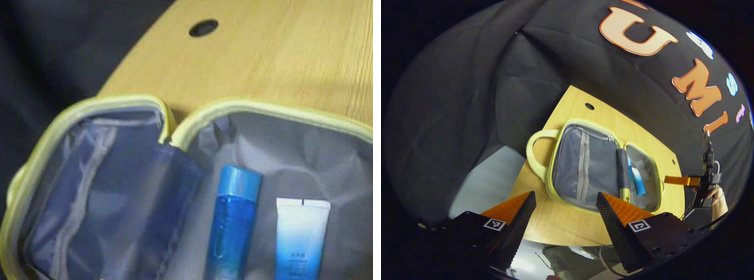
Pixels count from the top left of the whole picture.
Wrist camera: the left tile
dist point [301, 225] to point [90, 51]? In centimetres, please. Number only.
62.8

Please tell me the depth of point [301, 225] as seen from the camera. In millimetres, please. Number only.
236

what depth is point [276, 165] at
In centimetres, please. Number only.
28.6

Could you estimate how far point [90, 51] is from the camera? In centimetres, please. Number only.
66.7

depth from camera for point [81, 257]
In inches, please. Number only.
12.1

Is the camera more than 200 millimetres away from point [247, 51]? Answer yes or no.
Yes

